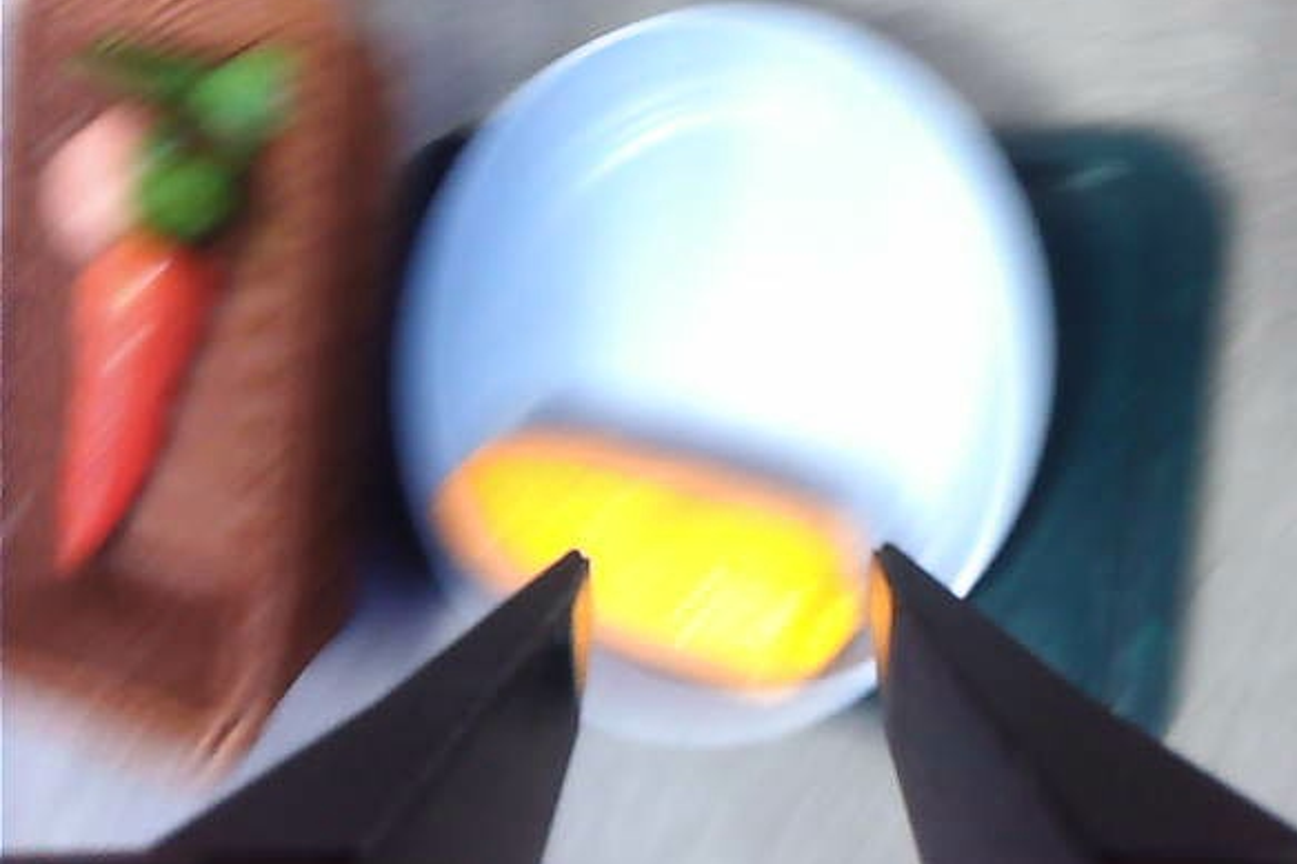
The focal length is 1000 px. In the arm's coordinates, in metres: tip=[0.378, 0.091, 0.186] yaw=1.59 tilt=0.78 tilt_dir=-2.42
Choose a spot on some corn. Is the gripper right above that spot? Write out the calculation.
Corn: at (669, 576)
Where the gripper would land: (1054, 562)
Error right in the picture ≈ -0.082 m
Error up in the picture ≈ -0.004 m
Picture right, in the arm's axes = (cos(yaw), sin(yaw)) = (cos(1.59), sin(1.59)) = (-0.019, 1.000)
Picture up, in the arm's axes = (-sin(yaw), cos(yaw)) = (-1.000, -0.019)
Move = error right * picture right + error up * picture up = -0.082 * (-0.019, 1.000) + (-0.004) * (-1.000, -0.019) = (0.006, -0.082) m
Goal = tip + move = (0.378, 0.091) + (0.006, -0.082) = (0.384, 0.009) m
Length of the move = sqrt(0.006^2 + (-0.082)^2) = 0.082 m
Lined up (within 0.02 m)? 0.082 >= 0.02, so no
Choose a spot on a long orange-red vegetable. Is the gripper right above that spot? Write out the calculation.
Long orange-red vegetable: at (123, 385)
Where the gripper would land: (1054, 562)
Error right in the picture ≈ -0.325 m
Error up in the picture ≈ 0.058 m
Picture right, in the arm's axes = (cos(yaw), sin(yaw)) = (cos(1.59), sin(1.59)) = (-0.019, 1.000)
Picture up, in the arm's axes = (-sin(yaw), cos(yaw)) = (-1.000, -0.019)
Move = error right * picture right + error up * picture up = -0.325 * (-0.019, 1.000) + 0.058 * (-1.000, -0.019) = (-0.052, -0.326) m
Goal = tip + move = (0.378, 0.091) + (-0.052, -0.326) = (0.326, -0.235) m
Length of the move = sqrt((-0.052)^2 + (-0.326)^2) = 0.330 m
Lined up (within 0.02 m)? 0.330 >= 0.02, so no
